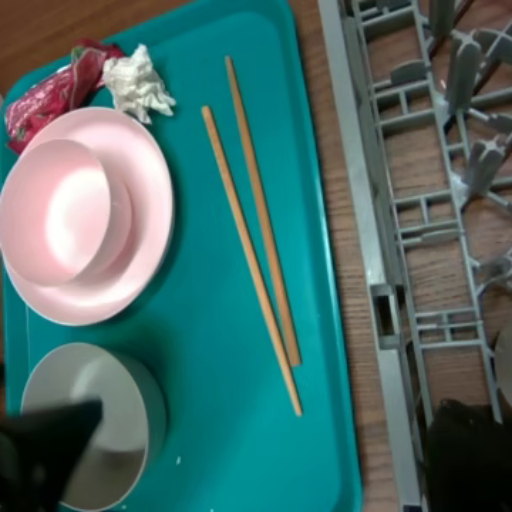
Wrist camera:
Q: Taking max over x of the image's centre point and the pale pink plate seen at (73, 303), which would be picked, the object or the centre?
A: the centre
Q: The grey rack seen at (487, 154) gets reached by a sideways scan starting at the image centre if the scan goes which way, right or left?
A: right
